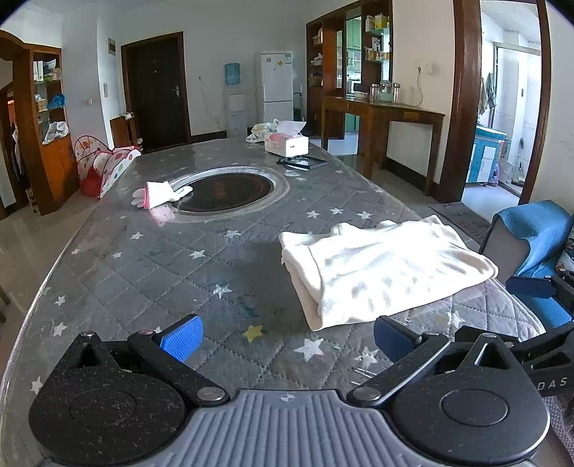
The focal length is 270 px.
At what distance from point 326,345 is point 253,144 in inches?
33.90

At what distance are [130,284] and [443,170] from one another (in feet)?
7.744

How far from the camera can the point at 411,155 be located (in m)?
2.294

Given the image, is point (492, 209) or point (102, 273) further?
point (492, 209)

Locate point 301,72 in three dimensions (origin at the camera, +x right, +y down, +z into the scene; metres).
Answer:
(0.210, -3.082, 3.820)

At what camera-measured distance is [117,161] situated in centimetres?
239.4

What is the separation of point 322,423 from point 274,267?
0.300 metres

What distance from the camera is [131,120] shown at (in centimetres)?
321.4

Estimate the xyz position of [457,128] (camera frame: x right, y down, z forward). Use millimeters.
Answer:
(1367, -1006, 1677)

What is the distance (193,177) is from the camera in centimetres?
66.4

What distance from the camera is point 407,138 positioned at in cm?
228.5

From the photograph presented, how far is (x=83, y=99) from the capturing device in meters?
2.328

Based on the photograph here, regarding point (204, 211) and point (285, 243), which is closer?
point (285, 243)

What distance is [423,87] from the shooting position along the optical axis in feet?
5.978

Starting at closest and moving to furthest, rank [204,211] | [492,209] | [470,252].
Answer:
[470,252], [204,211], [492,209]

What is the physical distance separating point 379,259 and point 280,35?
187.35 inches

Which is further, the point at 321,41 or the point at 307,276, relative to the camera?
the point at 321,41

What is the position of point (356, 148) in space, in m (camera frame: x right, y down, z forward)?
(0.959, -1.483, 3.531)

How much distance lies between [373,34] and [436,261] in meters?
3.345

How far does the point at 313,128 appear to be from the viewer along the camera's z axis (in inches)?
164.29

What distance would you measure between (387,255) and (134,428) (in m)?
0.327

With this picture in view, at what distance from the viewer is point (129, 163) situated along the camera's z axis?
7.987 ft

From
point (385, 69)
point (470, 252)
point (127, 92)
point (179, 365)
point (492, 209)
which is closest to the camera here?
point (179, 365)
